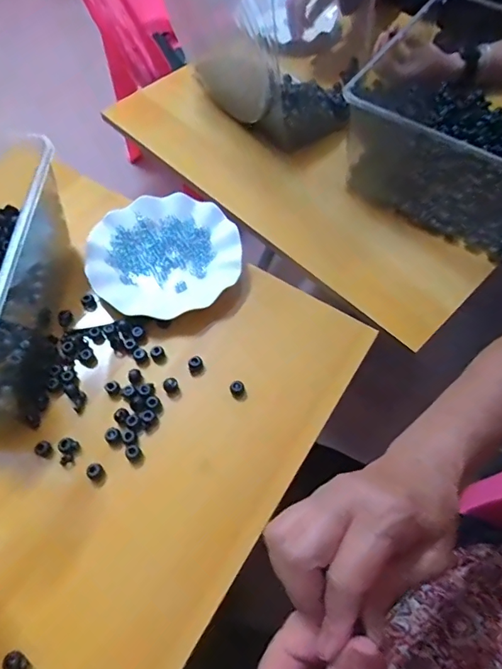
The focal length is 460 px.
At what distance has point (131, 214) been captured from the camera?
0.597m

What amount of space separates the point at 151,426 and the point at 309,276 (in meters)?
0.267

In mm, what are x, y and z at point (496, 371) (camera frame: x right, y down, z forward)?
(198, 30, 369)

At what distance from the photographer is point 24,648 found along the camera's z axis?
0.395m

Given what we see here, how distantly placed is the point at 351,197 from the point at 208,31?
13.42 inches

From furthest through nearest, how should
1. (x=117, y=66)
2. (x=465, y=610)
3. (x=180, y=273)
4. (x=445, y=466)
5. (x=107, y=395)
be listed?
(x=117, y=66)
(x=180, y=273)
(x=107, y=395)
(x=465, y=610)
(x=445, y=466)

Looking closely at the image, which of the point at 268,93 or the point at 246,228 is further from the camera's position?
the point at 268,93

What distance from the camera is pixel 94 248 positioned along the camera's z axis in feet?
1.858

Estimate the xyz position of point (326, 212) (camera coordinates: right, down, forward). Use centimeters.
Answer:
(9.9, -15.9, 59.8)

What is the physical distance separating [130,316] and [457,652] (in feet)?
1.427

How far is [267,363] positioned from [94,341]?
19.8cm

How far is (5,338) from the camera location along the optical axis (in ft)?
1.526

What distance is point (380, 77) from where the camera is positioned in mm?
737

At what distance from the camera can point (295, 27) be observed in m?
0.750

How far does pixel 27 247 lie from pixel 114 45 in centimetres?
79.7

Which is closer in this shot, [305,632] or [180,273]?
[305,632]

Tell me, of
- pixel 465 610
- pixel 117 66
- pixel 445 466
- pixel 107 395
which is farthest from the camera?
pixel 117 66

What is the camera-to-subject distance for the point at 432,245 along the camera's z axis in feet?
2.002

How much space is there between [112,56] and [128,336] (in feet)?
2.949

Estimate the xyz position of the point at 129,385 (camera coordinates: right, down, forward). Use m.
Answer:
(-0.130, 0.055, 0.488)

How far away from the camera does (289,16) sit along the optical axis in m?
0.742

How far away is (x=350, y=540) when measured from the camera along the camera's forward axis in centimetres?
23.9

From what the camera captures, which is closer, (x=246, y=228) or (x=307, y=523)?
(x=307, y=523)
